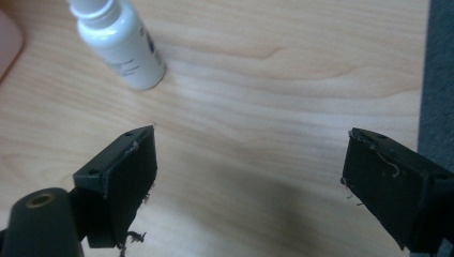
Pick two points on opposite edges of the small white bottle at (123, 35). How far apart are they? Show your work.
Real span: about 2.8 cm
Opposite edges: (95, 52), (143, 25)
Span in the image = sqrt((143 - 95)^2 + (52 - 25)^2) = 55 px
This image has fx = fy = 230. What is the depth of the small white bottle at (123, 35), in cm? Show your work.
Distance = focal length * real span / span in the image = 230 * 2.8 / 55 = 11.7 cm
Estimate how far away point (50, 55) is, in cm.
17.5
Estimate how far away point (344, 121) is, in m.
0.144
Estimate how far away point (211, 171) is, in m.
0.139
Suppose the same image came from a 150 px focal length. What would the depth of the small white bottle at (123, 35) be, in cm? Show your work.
Distance = focal length * real span / span in the image = 150 * 2.8 / 55 = 7.6 cm
